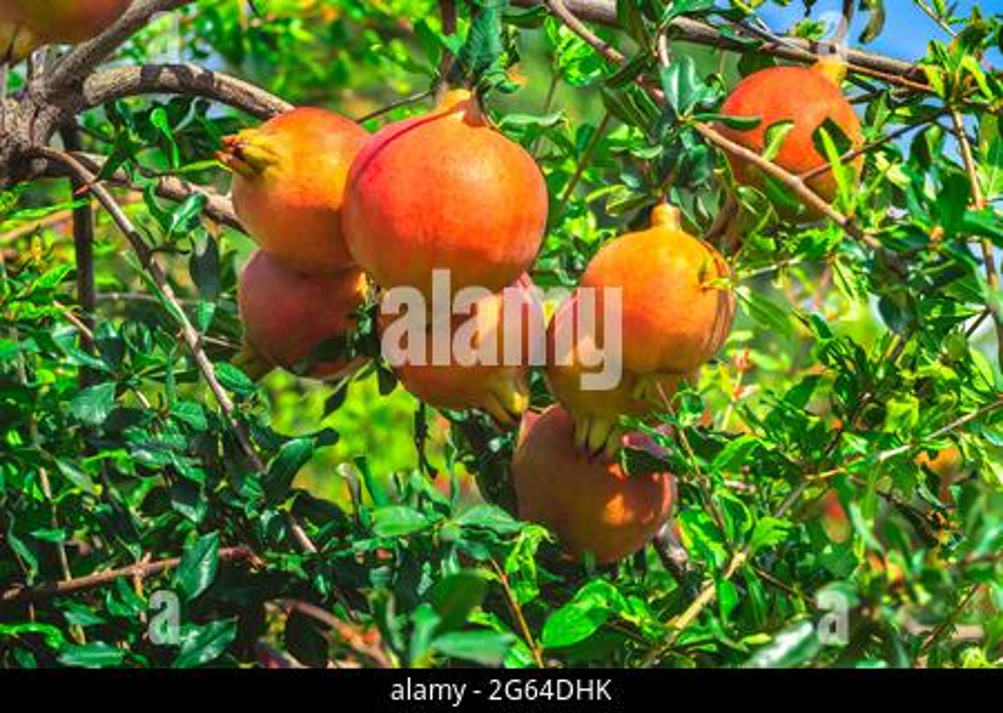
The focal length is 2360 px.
Jaw opening for the pomegranate crown @ (248, 152)? Answer in centimeters. Leave out the unit.
Answer: 2.2
Jaw opening for the ripe pomegranate @ (444, 201)? Answer in centimeters. Leave out the unit.
Answer: 8.8
What is the longest dimension of the cluster of fruit @ (493, 248)? Answer in centimeters. Leave out the unit.
Answer: 23.6
